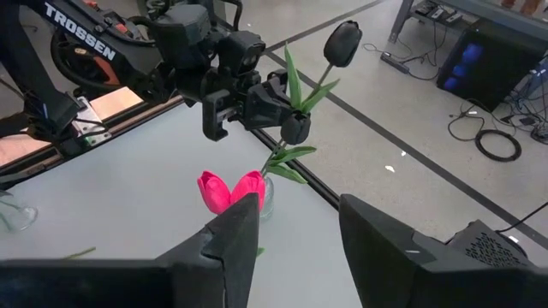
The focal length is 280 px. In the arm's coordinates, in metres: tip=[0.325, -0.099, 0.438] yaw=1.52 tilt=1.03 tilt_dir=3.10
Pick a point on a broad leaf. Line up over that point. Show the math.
Broad leaf: at (280, 170)
Where the gripper would land: below the image
Offset right in the image ~ -0.008 m
Offset up in the image ~ 0.176 m
Image right, in the arm's axes = (cos(yaw), sin(yaw)) = (cos(1.52), sin(1.52)) = (0.051, 0.999)
Image up, in the arm's axes = (-sin(yaw), cos(yaw)) = (-0.999, 0.051)
Move = offset right * image right + offset up * image up = -0.008 * (0.051, 0.999) + 0.176 * (-0.999, 0.051) = (-0.176, 0.001) m
New position = tip + move = (0.325, -0.099) + (-0.176, 0.001) = (0.149, -0.098) m
Distance to move = sqrt((-0.176)**2 + 0.001**2) = 0.176 m
Lined up before moving (within 0.02 m)? 0.176 >= 0.02, so no
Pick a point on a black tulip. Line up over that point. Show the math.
Black tulip: at (295, 127)
Where the gripper would land: below the image
Offset right in the image ~ 0.011 m
Offset up in the image ~ 0.178 m
Image right, in the arm's axes = (cos(yaw), sin(yaw)) = (cos(1.52), sin(1.52)) = (0.051, 0.999)
Image up, in the arm's axes = (-sin(yaw), cos(yaw)) = (-0.999, 0.051)
Move = offset right * image right + offset up * image up = 0.011 * (0.051, 0.999) + 0.178 * (-0.999, 0.051) = (-0.177, 0.020) m
New position = tip + move = (0.325, -0.099) + (-0.177, 0.020) = (0.148, -0.079) m
Distance to move = sqrt((-0.177)**2 + 0.020**2) = 0.178 m
Lined up before moving (within 0.02 m)? 0.178 >= 0.02, so no
